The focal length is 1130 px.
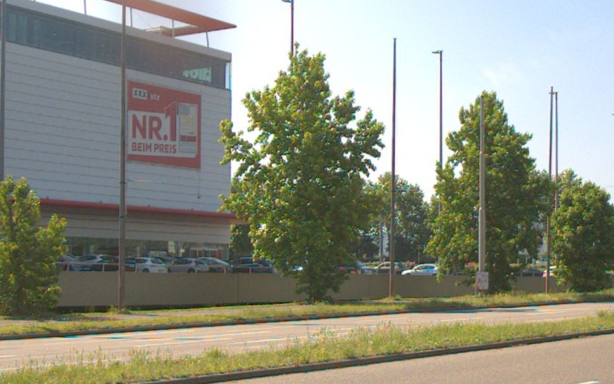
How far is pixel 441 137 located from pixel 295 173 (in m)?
23.3

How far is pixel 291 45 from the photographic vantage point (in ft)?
185

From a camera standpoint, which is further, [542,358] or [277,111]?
[277,111]

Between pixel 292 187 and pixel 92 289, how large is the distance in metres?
8.99

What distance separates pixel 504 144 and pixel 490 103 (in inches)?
120

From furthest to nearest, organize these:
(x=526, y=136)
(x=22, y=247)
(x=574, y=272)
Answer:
(x=574, y=272) > (x=526, y=136) > (x=22, y=247)

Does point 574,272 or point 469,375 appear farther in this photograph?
point 574,272

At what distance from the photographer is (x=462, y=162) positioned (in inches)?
2427

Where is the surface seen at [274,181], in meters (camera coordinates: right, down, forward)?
(-1.33, -0.42, 47.51)

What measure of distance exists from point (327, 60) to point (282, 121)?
3433mm

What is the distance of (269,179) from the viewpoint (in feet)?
156

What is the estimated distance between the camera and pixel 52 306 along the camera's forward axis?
1443 inches

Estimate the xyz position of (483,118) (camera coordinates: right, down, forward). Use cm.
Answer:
(945, -378, 6040)

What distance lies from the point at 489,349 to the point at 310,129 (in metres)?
27.9

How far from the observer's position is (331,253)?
1885 inches

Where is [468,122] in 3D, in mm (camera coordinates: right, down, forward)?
(8530, -3514, 59681)

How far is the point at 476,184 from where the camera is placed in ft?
195

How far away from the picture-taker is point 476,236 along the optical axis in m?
57.7

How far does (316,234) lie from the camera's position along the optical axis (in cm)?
4578

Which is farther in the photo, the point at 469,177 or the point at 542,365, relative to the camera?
the point at 469,177

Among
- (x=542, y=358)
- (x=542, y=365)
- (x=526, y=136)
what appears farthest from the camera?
(x=526, y=136)

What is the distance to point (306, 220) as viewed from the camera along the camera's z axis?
48028 millimetres

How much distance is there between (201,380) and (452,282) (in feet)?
180
